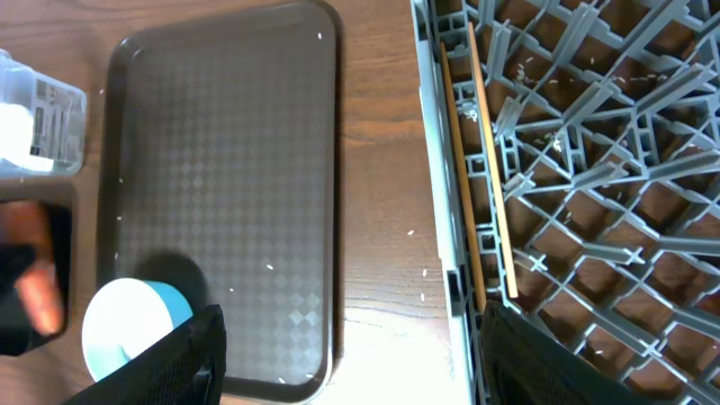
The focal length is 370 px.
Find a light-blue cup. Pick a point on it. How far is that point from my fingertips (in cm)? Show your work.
Where the fingertips would meet: at (355, 334), depth ~ 9.5 cm
Light-blue cup: at (138, 308), depth ~ 41.4 cm
Ahead = object depth - fingertip depth = 41.4 - 9.5 = 31.9 cm
Right of the fingertips ~ -24.9 cm
Down from the fingertips ~ 8.9 cm
Total distance = sqrt(ahead**2 + right**2 + down**2) = sqrt(31.9**2 + (-24.9)**2 + 8.9**2) = 41.4 cm
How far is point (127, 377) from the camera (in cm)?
6.2
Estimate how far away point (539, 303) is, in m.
0.302
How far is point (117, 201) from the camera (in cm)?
44.7
